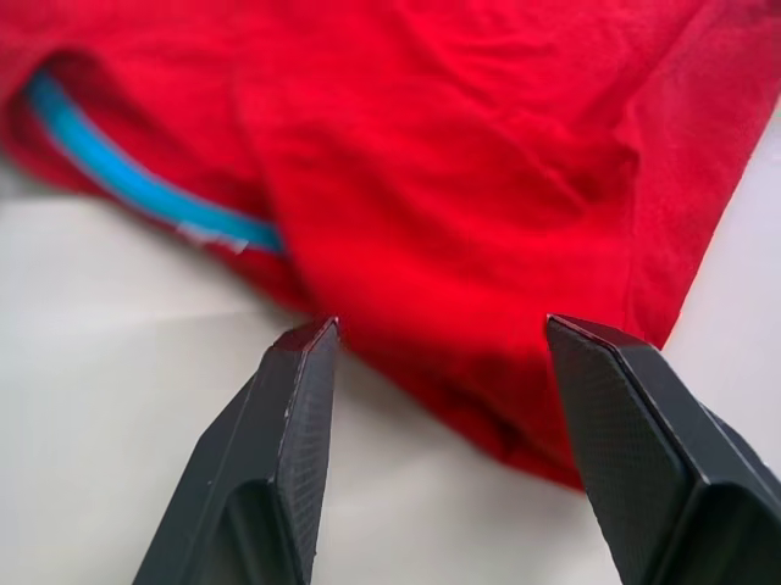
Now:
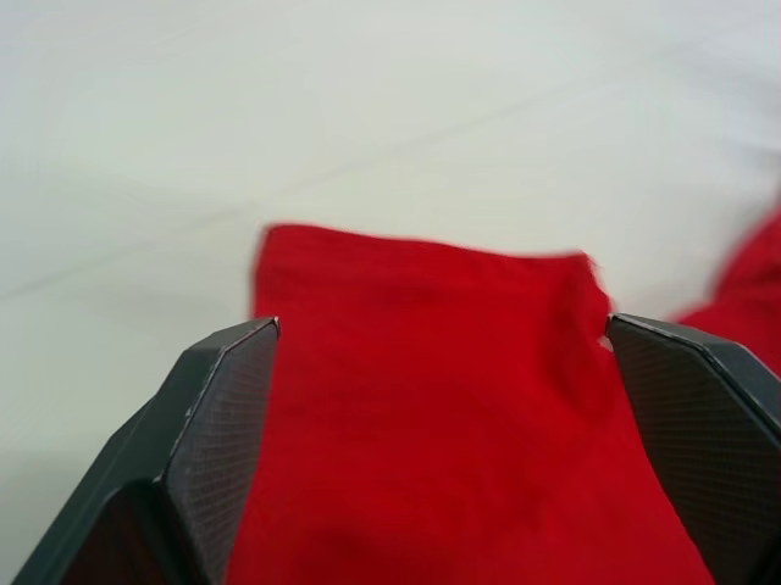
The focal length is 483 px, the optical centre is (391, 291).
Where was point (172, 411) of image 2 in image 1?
on the gripper
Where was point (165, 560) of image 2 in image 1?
on the gripper
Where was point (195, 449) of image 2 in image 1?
on the gripper
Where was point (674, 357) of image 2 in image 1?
on the gripper
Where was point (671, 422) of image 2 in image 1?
on the gripper
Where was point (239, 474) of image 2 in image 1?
on the gripper
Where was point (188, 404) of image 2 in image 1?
on the gripper
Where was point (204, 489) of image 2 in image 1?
on the gripper
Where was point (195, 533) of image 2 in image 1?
on the gripper
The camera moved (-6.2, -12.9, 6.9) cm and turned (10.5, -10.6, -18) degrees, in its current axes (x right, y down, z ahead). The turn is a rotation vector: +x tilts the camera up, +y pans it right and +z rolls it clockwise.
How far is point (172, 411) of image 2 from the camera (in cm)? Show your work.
Match in image 1: it moves with the camera, so can't triangulate
Estimated depth ~ 6.1 cm
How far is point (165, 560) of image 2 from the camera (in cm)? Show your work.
Match in image 1: it moves with the camera, so can't triangulate
Estimated depth ~ 5.8 cm
